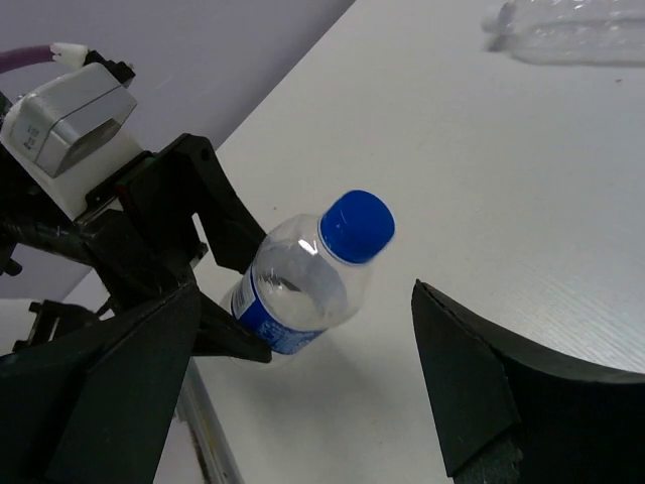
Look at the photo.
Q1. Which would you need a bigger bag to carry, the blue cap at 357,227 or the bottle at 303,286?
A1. the bottle

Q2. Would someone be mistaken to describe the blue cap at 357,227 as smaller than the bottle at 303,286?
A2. no

